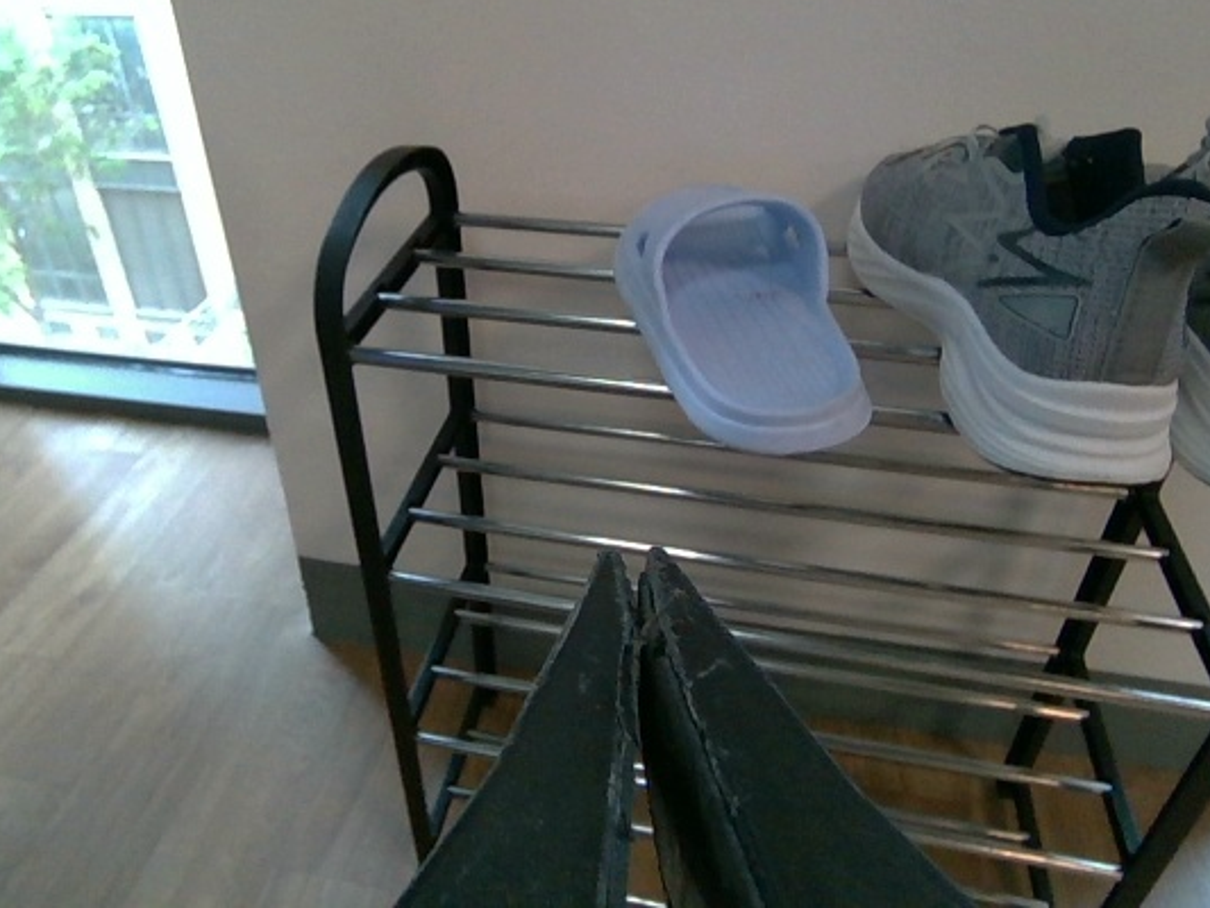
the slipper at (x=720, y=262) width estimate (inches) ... 3.5
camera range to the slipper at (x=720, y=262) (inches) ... 19.3
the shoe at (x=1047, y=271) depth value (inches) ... 13.3
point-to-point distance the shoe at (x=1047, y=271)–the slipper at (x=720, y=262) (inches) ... 7.1
